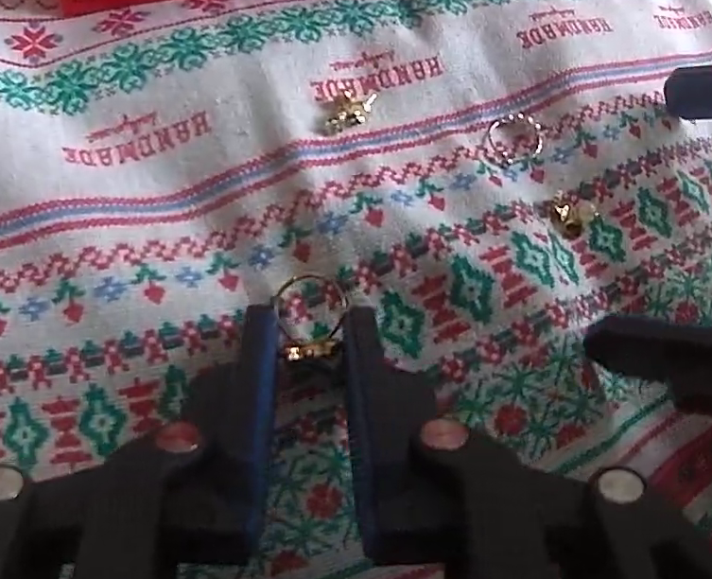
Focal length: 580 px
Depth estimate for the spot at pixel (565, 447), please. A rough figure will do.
Around 0.12 meters.

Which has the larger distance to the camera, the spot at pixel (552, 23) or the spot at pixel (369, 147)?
The spot at pixel (552, 23) is further away.

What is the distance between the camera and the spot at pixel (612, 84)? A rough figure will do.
Depth: 0.17 meters.

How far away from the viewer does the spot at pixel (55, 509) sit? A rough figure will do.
Its depth is about 0.07 meters.

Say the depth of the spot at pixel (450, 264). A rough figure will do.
The depth is 0.14 meters.

